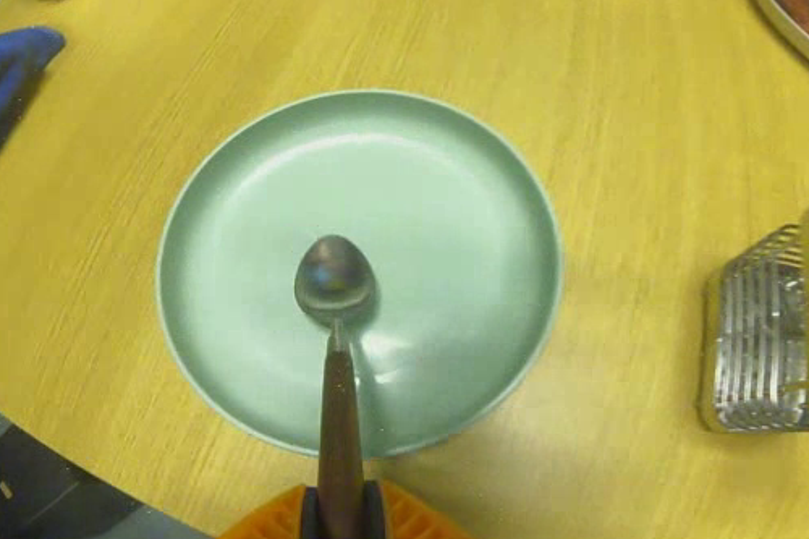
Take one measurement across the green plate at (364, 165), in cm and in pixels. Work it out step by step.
Actual size ≈ 20.9 cm
Edge pixels: (157, 273), (560, 273)
Apparent size = 560 - 157 = 403 px
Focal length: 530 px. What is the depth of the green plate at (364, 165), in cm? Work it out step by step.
Distance = focal length · actual size / apparent size = 530 · 20.9 / 403 = 27.5 cm
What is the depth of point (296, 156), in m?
0.303
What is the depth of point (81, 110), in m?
0.372
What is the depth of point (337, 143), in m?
0.301
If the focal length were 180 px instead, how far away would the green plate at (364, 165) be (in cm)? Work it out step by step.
Distance = focal length · actual size / apparent size = 180 · 20.9 / 403 = 9.3 cm
